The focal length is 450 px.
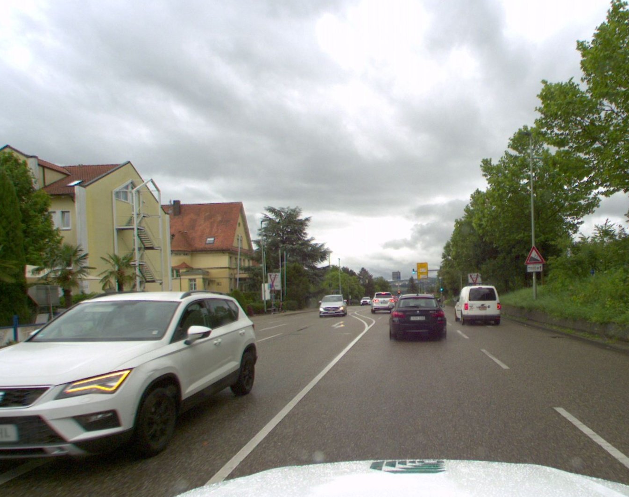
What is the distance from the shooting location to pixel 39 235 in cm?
3368

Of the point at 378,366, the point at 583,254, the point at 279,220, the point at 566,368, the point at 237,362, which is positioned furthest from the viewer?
the point at 279,220

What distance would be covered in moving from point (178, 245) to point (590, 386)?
67.7m

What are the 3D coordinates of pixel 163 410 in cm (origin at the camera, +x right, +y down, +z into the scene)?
(-148, 163, 483)

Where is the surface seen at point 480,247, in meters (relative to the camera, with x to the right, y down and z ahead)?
(13.41, -0.08, 34.81)

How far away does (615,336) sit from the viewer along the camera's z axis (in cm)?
1094

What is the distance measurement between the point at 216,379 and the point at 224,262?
6525 cm

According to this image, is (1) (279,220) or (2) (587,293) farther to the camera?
(1) (279,220)

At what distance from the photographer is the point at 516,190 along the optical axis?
24529 mm

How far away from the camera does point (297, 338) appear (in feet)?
51.5

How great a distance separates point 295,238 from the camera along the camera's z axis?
68.8m

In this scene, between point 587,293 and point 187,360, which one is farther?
point 587,293

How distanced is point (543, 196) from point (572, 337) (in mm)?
13205

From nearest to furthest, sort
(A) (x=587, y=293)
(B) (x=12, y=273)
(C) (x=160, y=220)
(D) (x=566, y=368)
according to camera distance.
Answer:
(D) (x=566, y=368), (A) (x=587, y=293), (B) (x=12, y=273), (C) (x=160, y=220)

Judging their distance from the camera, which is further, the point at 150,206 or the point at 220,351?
the point at 150,206

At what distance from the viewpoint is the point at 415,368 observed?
8.60 m

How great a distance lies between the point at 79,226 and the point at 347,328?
28.5 m

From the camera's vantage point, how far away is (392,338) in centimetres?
1348

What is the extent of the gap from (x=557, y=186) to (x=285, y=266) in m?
45.3

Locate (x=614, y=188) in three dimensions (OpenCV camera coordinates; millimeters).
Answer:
(10525, -2155, 14479)

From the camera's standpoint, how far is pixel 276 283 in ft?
150

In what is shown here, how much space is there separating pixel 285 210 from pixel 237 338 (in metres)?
65.3

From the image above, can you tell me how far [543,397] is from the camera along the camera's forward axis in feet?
18.7
